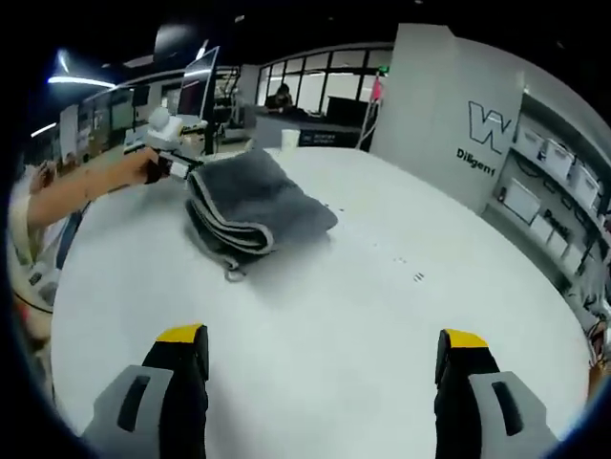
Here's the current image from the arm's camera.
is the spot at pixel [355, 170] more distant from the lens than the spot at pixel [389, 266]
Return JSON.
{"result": true}
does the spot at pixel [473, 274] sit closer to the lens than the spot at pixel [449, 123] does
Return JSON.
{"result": true}
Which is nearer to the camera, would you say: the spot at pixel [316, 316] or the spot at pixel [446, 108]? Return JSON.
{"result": "spot at pixel [316, 316]"}
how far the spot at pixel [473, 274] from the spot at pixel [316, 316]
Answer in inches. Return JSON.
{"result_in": 13}
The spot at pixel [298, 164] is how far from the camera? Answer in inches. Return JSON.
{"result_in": 24}
